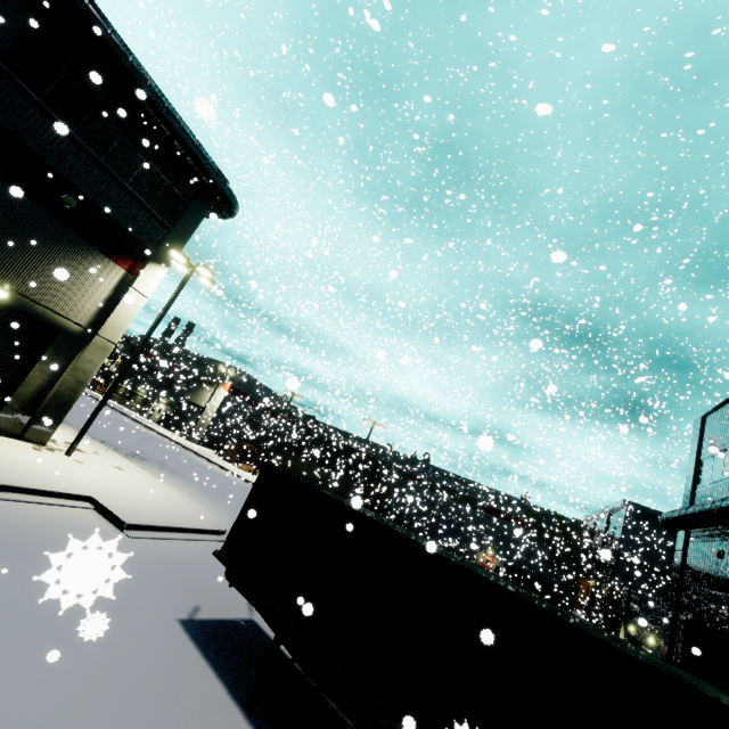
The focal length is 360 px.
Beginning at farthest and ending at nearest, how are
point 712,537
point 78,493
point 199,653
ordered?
1. point 712,537
2. point 78,493
3. point 199,653

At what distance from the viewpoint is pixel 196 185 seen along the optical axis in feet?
59.1

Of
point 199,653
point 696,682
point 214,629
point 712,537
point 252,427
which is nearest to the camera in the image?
point 696,682

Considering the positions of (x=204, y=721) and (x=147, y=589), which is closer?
(x=204, y=721)

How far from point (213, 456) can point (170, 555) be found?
32460 mm

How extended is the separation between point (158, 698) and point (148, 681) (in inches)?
15.3

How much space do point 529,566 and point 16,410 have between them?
5395 centimetres

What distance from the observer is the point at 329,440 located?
5228 centimetres

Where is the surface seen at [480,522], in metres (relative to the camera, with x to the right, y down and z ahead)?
(16.21, 22.11, 51.09)

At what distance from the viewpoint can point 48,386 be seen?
14742 mm

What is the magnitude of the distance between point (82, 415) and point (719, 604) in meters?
40.3

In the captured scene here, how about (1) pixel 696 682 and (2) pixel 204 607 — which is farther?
(2) pixel 204 607

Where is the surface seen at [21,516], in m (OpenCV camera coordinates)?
(-8.57, 3.79, 9.09)

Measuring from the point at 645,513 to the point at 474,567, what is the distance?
2130 inches

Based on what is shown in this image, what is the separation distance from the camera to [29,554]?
25.3 ft

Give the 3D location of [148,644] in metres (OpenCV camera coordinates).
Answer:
(-3.93, 5.10, 6.64)

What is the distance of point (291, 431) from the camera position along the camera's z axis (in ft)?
205

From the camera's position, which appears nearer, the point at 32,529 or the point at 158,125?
the point at 32,529

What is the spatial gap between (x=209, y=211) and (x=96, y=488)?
1363cm

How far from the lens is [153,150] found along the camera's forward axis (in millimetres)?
15953

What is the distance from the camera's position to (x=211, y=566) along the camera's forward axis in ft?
37.2

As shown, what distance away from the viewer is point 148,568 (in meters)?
9.40

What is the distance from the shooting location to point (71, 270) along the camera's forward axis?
1445cm
